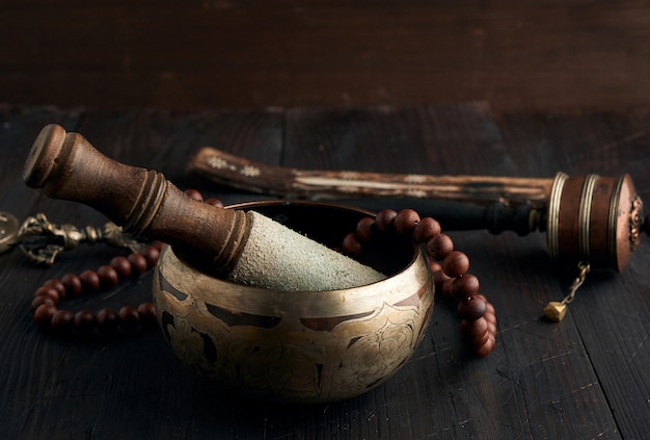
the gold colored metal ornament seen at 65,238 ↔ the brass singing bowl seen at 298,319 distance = 23.2 cm
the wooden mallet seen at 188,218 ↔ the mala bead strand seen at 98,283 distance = 14.2 cm
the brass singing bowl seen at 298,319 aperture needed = 11.5 cm
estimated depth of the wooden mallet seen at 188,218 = 62.6 cm
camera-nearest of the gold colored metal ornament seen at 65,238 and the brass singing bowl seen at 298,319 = The brass singing bowl
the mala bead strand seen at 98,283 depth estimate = 75.1 cm
